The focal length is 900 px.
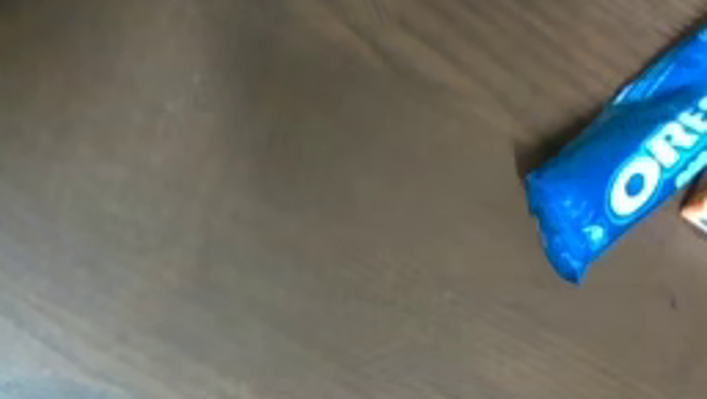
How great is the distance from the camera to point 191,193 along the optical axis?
0.391m

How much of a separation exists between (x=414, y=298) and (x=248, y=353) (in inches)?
3.10

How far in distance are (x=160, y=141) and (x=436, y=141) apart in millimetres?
127

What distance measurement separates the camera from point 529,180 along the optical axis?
41.3cm

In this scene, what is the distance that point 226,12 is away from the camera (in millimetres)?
402

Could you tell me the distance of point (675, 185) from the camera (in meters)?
0.415

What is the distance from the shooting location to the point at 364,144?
412mm

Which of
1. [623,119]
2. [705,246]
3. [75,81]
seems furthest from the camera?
[705,246]

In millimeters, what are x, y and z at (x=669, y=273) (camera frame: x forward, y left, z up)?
(445, -156, -36)

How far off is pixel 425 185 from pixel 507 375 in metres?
0.096

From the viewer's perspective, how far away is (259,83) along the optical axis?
0.402 metres

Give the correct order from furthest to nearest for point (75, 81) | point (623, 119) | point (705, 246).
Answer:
point (705, 246), point (623, 119), point (75, 81)

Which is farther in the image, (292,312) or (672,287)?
(672,287)

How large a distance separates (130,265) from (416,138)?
0.142 metres

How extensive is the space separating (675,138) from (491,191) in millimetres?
87

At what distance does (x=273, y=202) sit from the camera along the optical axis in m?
0.399

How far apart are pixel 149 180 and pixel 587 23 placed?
22.8 centimetres

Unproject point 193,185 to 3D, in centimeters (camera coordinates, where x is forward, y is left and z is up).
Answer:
(39.1, 7.0, 0.6)

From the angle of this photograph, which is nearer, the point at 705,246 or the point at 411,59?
the point at 411,59

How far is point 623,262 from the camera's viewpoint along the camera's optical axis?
17.27 inches

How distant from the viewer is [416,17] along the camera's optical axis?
1.390ft

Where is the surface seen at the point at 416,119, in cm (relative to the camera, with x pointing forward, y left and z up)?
(41.9, -2.9, 3.8)

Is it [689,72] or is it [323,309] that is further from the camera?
[689,72]
